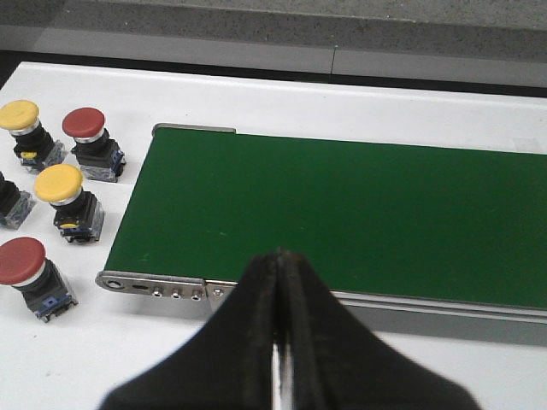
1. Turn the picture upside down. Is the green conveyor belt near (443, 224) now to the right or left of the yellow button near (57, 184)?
left
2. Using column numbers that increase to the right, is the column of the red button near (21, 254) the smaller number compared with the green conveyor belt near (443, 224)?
yes
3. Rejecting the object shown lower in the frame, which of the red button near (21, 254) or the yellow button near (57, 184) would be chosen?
the yellow button
